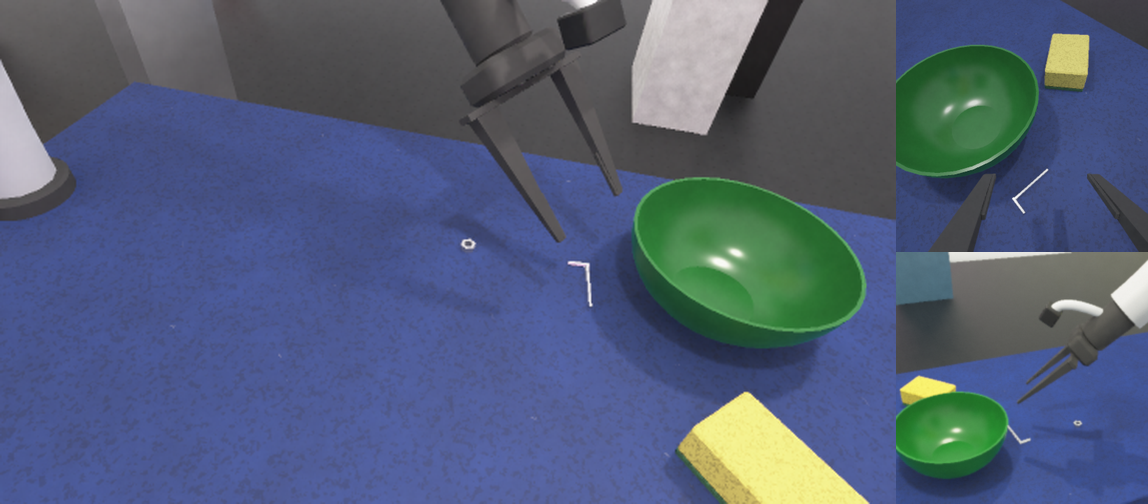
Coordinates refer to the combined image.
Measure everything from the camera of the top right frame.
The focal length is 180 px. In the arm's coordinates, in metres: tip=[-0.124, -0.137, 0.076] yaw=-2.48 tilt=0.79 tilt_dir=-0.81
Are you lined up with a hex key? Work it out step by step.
Hex key: at (1025, 190)
Going straight down, the gripper lands at: (1041, 195)
Error right in the image ≈ -0.018 m
Error up in the image ≈ 0.006 m
Image right, in the arm's axes = (cos(yaw), sin(yaw)) = (cos(-2.48), sin(-2.48)) = (-0.789, -0.614)
Image up, in the arm's axes = (-sin(yaw), cos(yaw)) = (0.614, -0.789)
Move = error right × image right + error up × image up = -0.018 × (-0.789, -0.614) + 0.006 × (0.614, -0.789) = (0.018, 0.006) m
Target = tip + move = (-0.124, -0.137) + (0.018, 0.006) = (-0.106, -0.131) m
Length of the move = √(0.018² + 0.006²) = 0.019 m
Lined up (within 0.02 m)? 0.019 < 0.02, so yes
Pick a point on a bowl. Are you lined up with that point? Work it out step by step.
Bowl: at (957, 111)
Going straight down, the gripper lands at: (1041, 195)
Error right in the image ≈ -0.124 m
Error up in the image ≈ 0.128 m
Image right, in the arm's axes = (cos(yaw), sin(yaw)) = (cos(-2.48), sin(-2.48)) = (-0.789, -0.614)
Image up, in the arm's axes = (-sin(yaw), cos(yaw)) = (0.614, -0.789)
Move = error right × image right + error up × image up = -0.124 × (-0.789, -0.614) + 0.128 × (0.614, -0.789) = (0.176, -0.025) m
Target = tip + move = (-0.124, -0.137) + (0.176, -0.025) = (0.052, -0.162) m
Length of the move = √(0.176² + (-0.025)²) = 0.178 m
Lined up (within 0.02 m)? 0.178 ≥ 0.02, so no
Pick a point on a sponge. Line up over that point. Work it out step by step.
Sponge: at (1067, 62)
Going straight down, the gripper lands at: (1041, 195)
Error right in the image ≈ 0.051 m
Error up in the image ≈ 0.182 m
Image right, in the arm's axes = (cos(yaw), sin(yaw)) = (cos(-2.48), sin(-2.48)) = (-0.789, -0.614)
Image up, in the arm's axes = (-sin(yaw), cos(yaw)) = (0.614, -0.789)
Move = error right × image right + error up × image up = 0.051 × (-0.789, -0.614) + 0.182 × (0.614, -0.789) = (0.072, -0.175) m
Target = tip + move = (-0.124, -0.137) + (0.072, -0.175) = (-0.052, -0.312) m
Length of the move = √(0.072² + (-0.175)²) = 0.189 m
Lined up already (within 0.02 m)? 0.189 ≥ 0.02, so no
